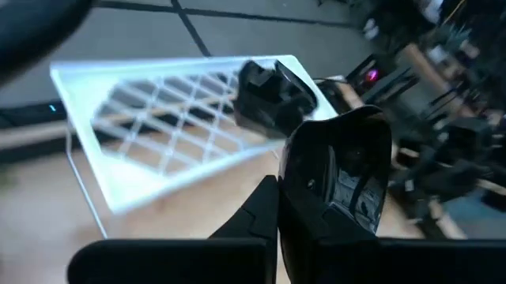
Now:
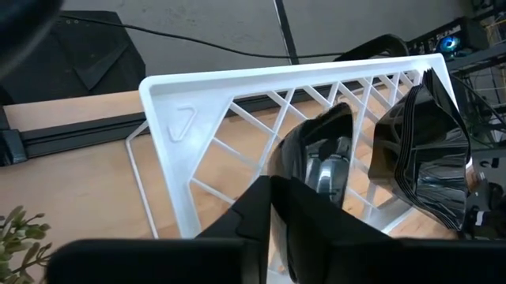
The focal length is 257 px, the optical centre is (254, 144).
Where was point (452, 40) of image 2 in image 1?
[373, 73]
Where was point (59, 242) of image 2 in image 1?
[13, 233]
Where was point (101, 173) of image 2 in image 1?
[48, 179]
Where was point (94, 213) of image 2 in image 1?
[43, 209]
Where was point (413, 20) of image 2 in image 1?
[340, 66]
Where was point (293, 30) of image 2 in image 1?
hidden
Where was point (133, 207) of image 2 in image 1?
[77, 202]
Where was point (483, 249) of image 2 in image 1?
on the gripper
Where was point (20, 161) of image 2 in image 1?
out of view
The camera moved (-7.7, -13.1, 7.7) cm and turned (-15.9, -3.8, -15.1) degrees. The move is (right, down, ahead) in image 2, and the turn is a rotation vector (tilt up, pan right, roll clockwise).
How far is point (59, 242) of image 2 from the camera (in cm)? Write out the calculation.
In image 1: (13, 233)
Lens distortion: small
Without the rotation = (13, 233) rotated by (15.9, 3.8, 15.1) degrees = (43, 99)
Parallax in y = 99 − 242 = -143 px
Pixels from centre = 99 − 144 = -45 px
Depth = (focal length × move down − pixels from centre × move ahead) ÷ parallax = (257 × (-13.1) − (-45) × 7.7) ÷ (-143) = (-3366.7 − (-346.5)) ÷ (-143) = -3020.2 ÷ (-143) = 21.1 cm
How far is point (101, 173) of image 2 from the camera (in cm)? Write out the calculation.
In image 1: (48, 179)
Lens distortion: small
Without the rotation = (48, 179) rotated by (15.9, 3.8, 15.1) degrees = (76, 56)
Parallax in y = 56 − 173 = -117 px
Pixels from centre = 56 − 144 = -88 px
Depth = (focal length × move down − pixels from centre × move ahead) ÷ parallax = (257 × (-13.1) − (-88) × 7.7) ÷ (-117) = (-3366.7 − (-677.6)) ÷ (-117) = -2689.1 ÷ (-117) = 23.0 cm
